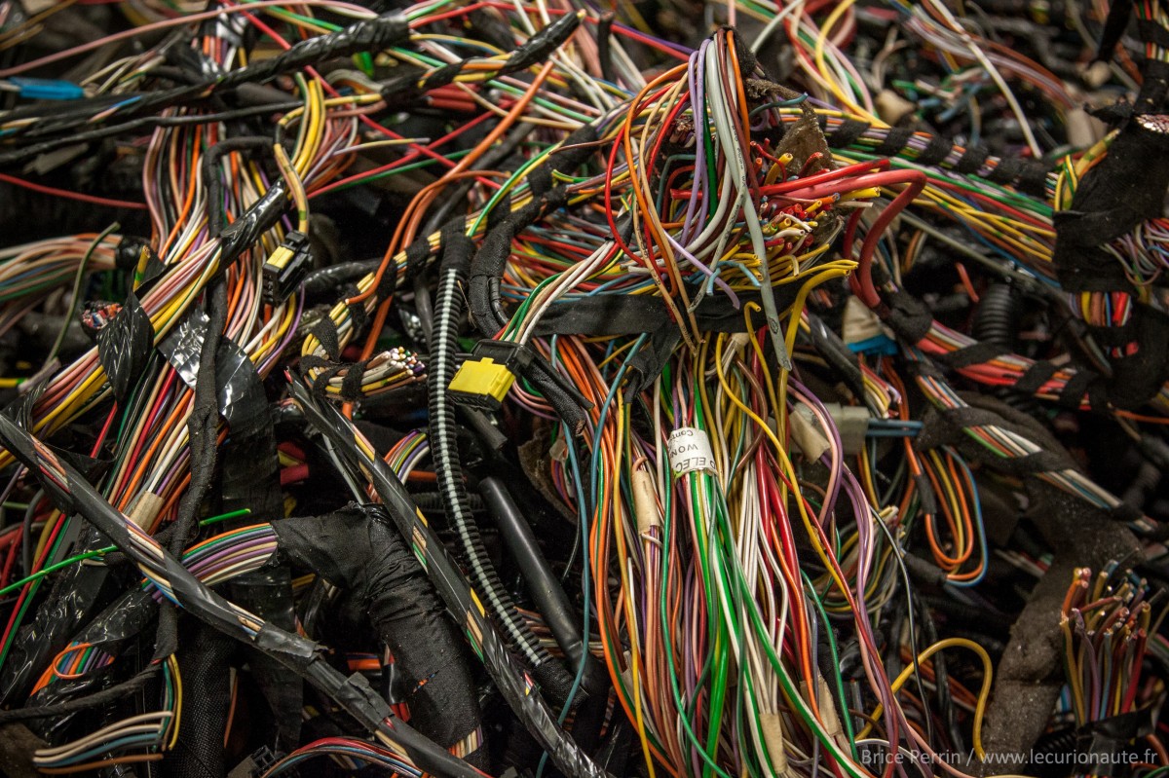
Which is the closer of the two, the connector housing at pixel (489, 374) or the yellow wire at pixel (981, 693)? The connector housing.
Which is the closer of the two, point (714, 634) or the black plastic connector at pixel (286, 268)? Point (714, 634).
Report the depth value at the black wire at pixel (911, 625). 30.5 centimeters.
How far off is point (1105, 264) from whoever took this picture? 33.1 centimeters.
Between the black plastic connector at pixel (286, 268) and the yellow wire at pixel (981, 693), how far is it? 27.6 centimeters.
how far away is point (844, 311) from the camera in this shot 34.8 centimeters.
